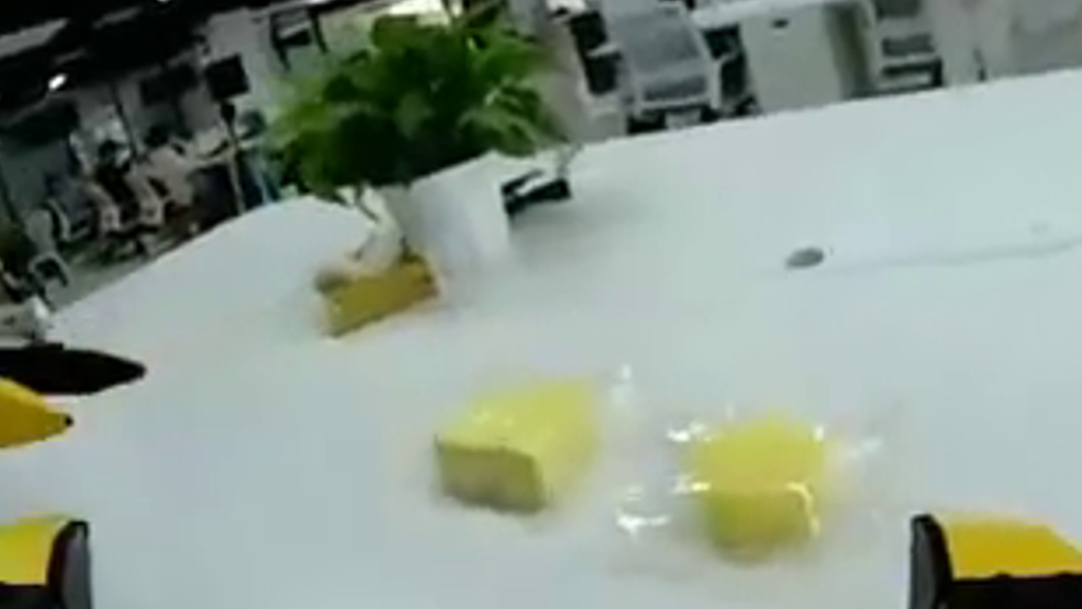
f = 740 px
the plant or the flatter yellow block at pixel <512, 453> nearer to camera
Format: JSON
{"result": "flatter yellow block"}
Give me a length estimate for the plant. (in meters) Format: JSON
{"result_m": 0.349}
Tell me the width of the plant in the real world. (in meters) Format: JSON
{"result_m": 0.191}
